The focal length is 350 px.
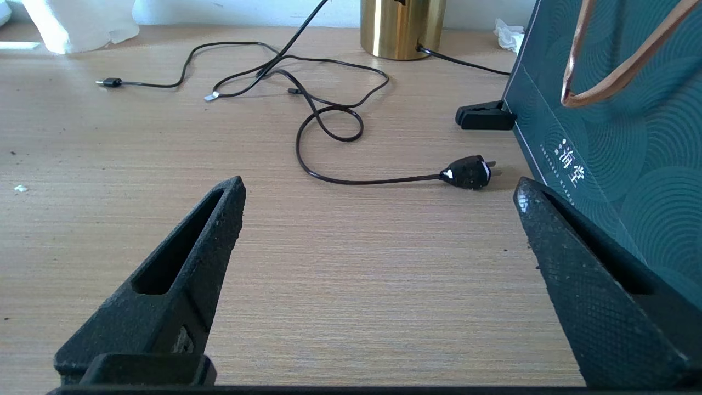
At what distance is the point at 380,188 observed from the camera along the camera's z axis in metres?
0.328

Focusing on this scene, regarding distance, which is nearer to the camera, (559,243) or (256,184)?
(559,243)

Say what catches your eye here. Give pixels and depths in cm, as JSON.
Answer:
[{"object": "bulky plug", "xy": [469, 170], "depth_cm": 31.2}, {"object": "dark bag", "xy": [620, 109], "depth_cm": 23.2}]

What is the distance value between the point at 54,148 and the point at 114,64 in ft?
0.598

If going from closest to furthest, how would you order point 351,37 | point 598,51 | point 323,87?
point 598,51, point 323,87, point 351,37

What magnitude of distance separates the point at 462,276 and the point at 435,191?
0.089 metres

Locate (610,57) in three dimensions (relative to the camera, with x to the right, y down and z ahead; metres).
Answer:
(0.172, -0.094, 0.233)

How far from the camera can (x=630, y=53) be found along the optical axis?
216 mm

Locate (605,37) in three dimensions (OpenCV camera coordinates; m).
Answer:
(0.172, -0.109, 0.237)

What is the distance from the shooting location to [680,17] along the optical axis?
16.0cm

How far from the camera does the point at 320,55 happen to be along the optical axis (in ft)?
1.663

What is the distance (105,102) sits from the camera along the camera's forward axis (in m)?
0.428

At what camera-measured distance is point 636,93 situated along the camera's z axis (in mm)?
216

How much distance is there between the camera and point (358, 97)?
43.1 centimetres

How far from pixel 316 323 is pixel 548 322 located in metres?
0.160

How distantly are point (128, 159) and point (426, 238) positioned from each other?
1.000 ft

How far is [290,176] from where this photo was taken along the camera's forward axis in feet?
1.113

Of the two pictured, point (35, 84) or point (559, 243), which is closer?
point (559, 243)
